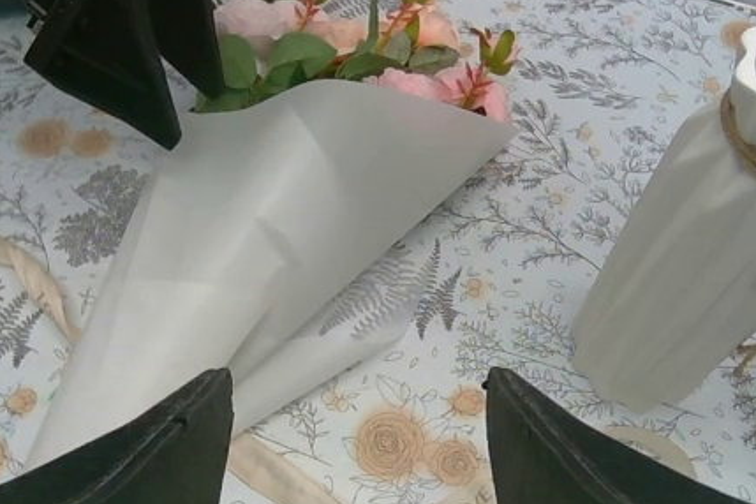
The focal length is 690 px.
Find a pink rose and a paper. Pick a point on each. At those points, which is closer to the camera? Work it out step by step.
Pink rose: at (247, 16), depth ≈ 48.5 cm
Paper: at (279, 198), depth ≈ 39.6 cm
Comparison: 39.6 < 48.5
Closer to the camera: paper
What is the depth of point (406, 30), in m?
0.518
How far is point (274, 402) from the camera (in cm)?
43.5
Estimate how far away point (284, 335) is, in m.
0.420
